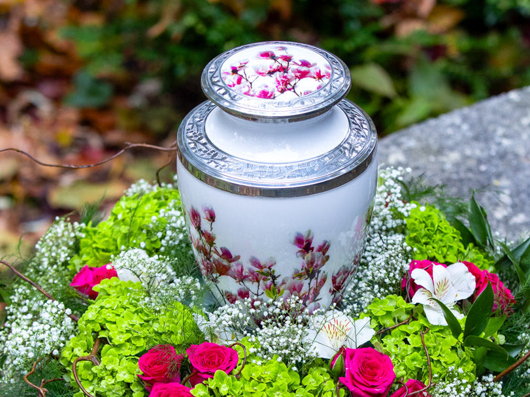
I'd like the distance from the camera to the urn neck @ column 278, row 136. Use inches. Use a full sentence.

The distance from the camera to the urn neck @ column 278, row 136 is 33.1in.

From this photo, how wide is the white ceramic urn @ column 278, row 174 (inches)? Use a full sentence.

In reality, the white ceramic urn @ column 278, row 174 is 6.4in wide.

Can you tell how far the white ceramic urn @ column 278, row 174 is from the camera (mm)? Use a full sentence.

The camera sees the white ceramic urn @ column 278, row 174 at a depth of 828mm.

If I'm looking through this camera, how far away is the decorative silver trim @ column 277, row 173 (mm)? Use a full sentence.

Seen from the camera, the decorative silver trim @ column 277, row 173 lies at a depth of 828mm.

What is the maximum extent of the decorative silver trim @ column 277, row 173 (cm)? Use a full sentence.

The true length of the decorative silver trim @ column 277, row 173, not its pixel size, is 15.4cm.

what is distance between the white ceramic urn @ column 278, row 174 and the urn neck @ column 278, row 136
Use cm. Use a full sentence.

A string stretched from the white ceramic urn @ column 278, row 174 to the urn neck @ column 278, row 136 would measure 3.4cm.

